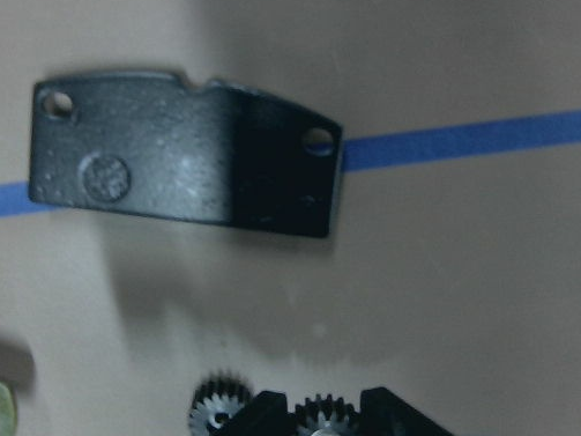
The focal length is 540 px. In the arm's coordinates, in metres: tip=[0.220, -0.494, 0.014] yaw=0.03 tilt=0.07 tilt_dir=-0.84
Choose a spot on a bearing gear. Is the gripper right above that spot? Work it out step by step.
Bearing gear: at (221, 398)
Spot straight below the gripper: (320, 408)
Offset right in the image ~ -0.031 m
Offset up in the image ~ -0.003 m
Image right, in the arm's axes = (cos(yaw), sin(yaw)) = (cos(0.03), sin(0.03)) = (1.000, 0.030)
Image up, in the arm's axes = (-sin(yaw), cos(yaw)) = (-0.030, 1.000)
Move = offset right * image right + offset up * image up = -0.031 * (1.000, 0.030) + (-0.003) * (-0.030, 1.000) = (-0.031, -0.004) m
Target = tip + move = (0.220, -0.494) + (-0.031, -0.004) = (0.189, -0.498) m
Length of the move = sqrt((-0.031)**2 + (-0.004)**2) = 0.031 m
Lined up (within 0.02 m)? 0.031 >= 0.02, so no
